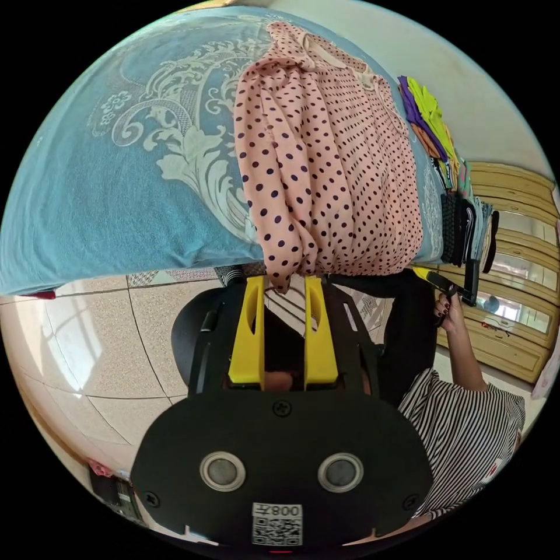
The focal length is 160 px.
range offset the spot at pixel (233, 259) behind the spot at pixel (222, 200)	6.5 centimetres
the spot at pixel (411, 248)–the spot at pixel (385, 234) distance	15.9 centimetres
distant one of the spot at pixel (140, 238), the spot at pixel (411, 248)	The spot at pixel (411, 248)
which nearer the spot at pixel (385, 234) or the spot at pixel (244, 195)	The spot at pixel (244, 195)
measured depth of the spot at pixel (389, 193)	27.8 centimetres
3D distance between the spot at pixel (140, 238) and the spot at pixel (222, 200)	8.5 centimetres
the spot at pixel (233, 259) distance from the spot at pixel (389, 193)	34.8 centimetres
